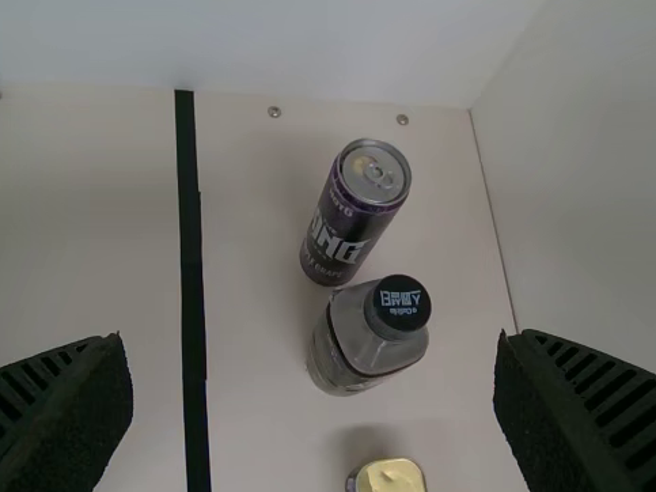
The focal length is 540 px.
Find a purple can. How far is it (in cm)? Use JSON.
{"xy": [367, 188], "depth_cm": 36.8}
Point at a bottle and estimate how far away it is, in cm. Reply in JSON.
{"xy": [370, 335], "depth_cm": 34.2}
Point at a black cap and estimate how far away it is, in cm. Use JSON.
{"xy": [399, 299], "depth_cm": 33.1}
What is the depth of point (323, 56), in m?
0.510
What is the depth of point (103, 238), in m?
0.461
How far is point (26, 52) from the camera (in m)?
0.461
